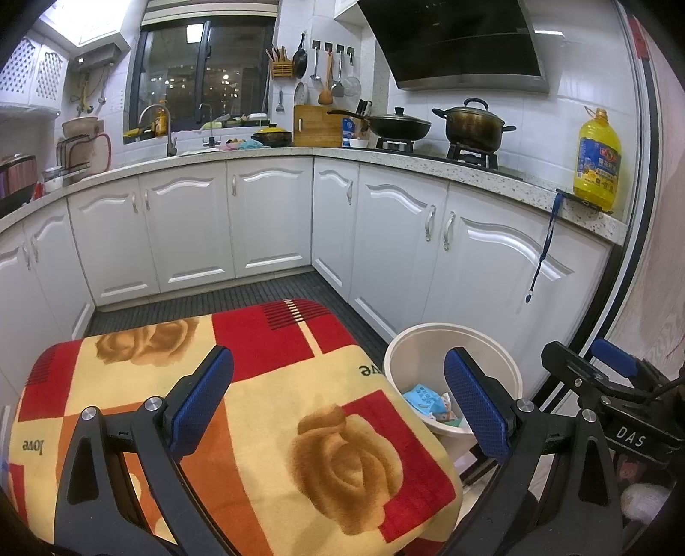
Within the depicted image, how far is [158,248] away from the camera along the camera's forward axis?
1.116 metres

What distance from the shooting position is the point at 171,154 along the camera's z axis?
1225 millimetres

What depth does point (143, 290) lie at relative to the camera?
45.18 inches

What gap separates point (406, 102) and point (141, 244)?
5.573 ft

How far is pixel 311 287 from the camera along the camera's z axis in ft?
4.821

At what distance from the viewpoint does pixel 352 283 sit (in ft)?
3.903

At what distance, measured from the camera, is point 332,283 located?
1375 millimetres

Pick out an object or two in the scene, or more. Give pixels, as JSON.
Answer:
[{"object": "yellow oil bottle", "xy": [598, 160]}]

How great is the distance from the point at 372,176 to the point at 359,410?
825 mm

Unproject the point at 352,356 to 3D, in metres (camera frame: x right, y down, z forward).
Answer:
(0.018, 0.100, 0.335)

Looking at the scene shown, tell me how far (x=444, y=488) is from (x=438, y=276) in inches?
23.85

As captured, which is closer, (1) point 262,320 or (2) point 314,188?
(1) point 262,320

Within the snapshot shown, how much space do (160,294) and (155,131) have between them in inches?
42.26

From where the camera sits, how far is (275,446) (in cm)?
21.4

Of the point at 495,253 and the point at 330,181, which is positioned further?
the point at 330,181

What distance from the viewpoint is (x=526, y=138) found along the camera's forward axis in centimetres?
77.3

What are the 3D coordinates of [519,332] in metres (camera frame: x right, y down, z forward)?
(0.417, 0.122, 0.495)
